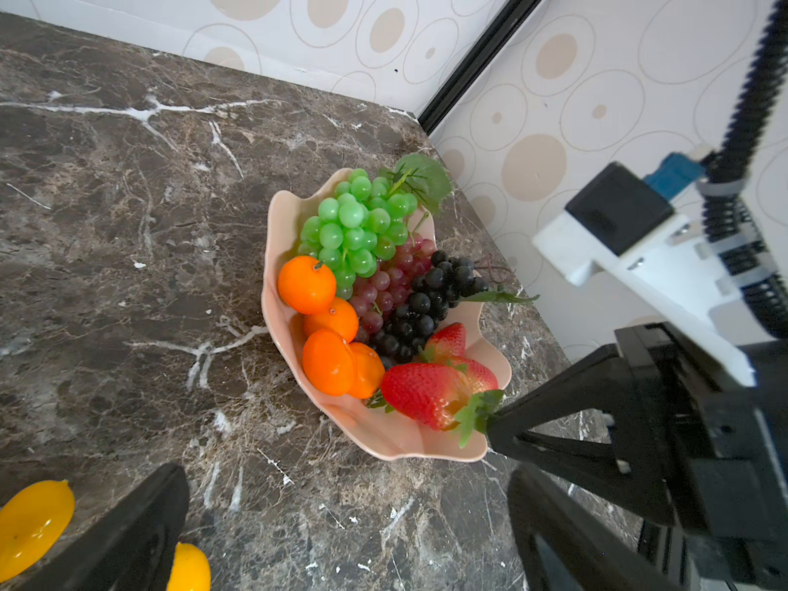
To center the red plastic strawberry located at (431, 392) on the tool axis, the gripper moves 2.1 inches right and 2.1 inches down.
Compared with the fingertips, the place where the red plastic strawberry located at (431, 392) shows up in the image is higher.
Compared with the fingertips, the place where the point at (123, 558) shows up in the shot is lower.
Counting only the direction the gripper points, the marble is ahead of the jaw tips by 8.3 inches.
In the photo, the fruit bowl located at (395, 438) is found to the right of the gripper.
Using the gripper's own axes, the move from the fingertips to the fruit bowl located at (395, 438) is 1.5 inches right, 4.2 inches down and 4.3 inches forward.
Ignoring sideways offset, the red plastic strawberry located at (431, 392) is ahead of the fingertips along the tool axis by 3.7 inches.
